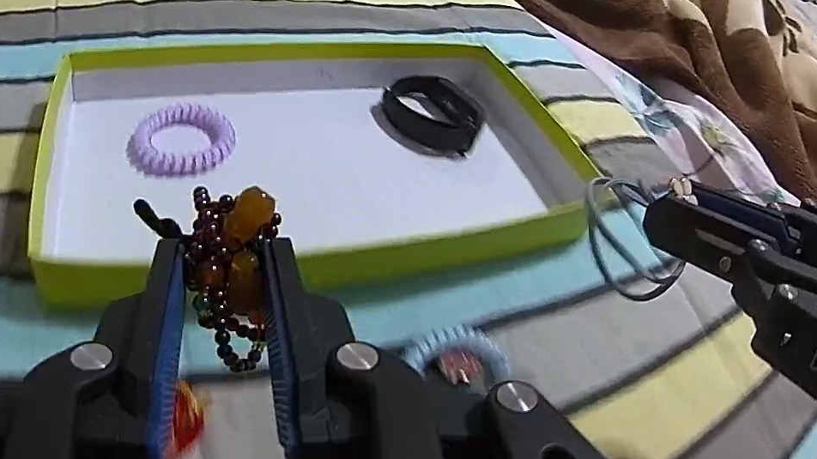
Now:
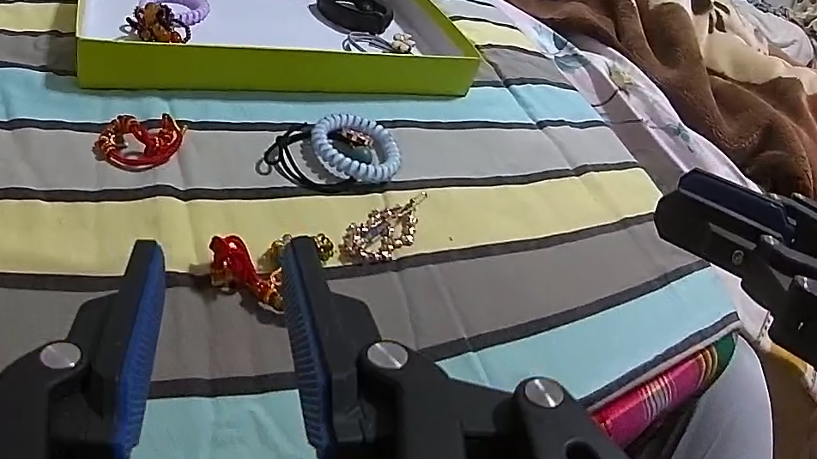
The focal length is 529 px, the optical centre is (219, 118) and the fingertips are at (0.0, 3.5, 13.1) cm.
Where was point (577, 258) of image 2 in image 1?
out of view
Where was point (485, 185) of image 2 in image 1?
[615, 393]
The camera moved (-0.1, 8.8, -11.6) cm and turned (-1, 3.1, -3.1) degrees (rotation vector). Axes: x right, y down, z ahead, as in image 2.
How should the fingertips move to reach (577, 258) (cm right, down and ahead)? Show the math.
In image 1: out of view, so can't triangulate
Depth: about 24.5 cm
Right of the camera: about 20.6 cm
Down from the camera: about 8.1 cm
From the fingertips = (right, down, depth) - fingertips = (20.6, 8.1, 24.5) - (0.0, 3.5, 13.1) = (20.6, 4.6, 11.4) cm
Is that point where the fingertips would close? no
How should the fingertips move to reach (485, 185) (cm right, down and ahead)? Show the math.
In image 1: (615, 393)
Lens distortion: too large to triangulate
Depth: about 28.8 cm
Right of the camera: about 16.0 cm
Down from the camera: about 4.1 cm
From the fingertips = (right, down, depth) - fingertips = (16.0, 4.1, 28.8) - (0.0, 3.5, 13.1) = (16.0, 0.6, 15.7) cm
Is that point where the fingertips would close? no
